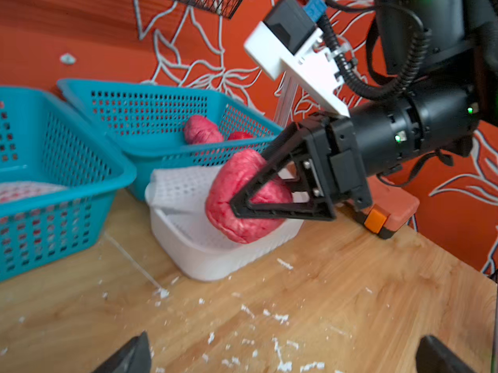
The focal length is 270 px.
how far is the white tray at (213, 263) away from the gripper tips
(Unit: millimetres)
Answer: 232
Would moving the gripper 320 mm in its pointing direction leave it still before the bare pink-red apple at (226, 191)?
Answer: no
Is the bare pink-red apple at (226, 191) located at the right of the gripper, in this picture?
Answer: no
